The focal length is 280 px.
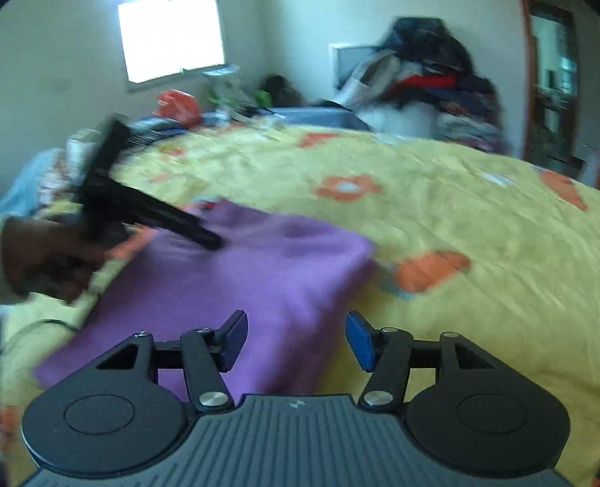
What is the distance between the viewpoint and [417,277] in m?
0.23

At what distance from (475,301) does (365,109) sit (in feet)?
6.44

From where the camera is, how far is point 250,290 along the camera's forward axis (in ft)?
0.69

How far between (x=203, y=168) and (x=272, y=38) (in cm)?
297.3

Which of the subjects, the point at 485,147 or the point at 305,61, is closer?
the point at 485,147

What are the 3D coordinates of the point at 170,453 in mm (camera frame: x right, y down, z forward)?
(-23, 37, 37)

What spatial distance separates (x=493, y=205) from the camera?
0.31 metres

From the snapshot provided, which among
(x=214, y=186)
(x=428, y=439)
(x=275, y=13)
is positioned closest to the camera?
(x=428, y=439)

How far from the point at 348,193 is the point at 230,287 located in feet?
0.77

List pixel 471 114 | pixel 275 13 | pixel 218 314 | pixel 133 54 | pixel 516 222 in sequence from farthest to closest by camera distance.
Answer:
pixel 275 13 > pixel 133 54 > pixel 471 114 > pixel 516 222 > pixel 218 314

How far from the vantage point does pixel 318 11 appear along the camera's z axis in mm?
2004

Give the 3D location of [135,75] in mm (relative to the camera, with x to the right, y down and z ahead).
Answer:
(-1416, -1538, 1761)

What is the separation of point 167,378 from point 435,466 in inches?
6.34

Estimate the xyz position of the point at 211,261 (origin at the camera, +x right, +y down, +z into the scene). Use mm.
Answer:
(-84, 9, 264)

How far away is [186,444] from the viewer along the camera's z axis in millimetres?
40

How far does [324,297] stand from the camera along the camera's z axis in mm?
202

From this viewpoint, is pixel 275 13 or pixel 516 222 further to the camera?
pixel 275 13

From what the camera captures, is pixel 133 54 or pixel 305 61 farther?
pixel 305 61

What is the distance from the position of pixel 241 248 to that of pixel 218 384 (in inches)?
8.67

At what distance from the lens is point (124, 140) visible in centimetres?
20.8

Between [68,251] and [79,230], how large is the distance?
2.2 centimetres

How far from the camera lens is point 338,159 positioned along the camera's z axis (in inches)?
20.24

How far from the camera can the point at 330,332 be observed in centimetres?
18.7
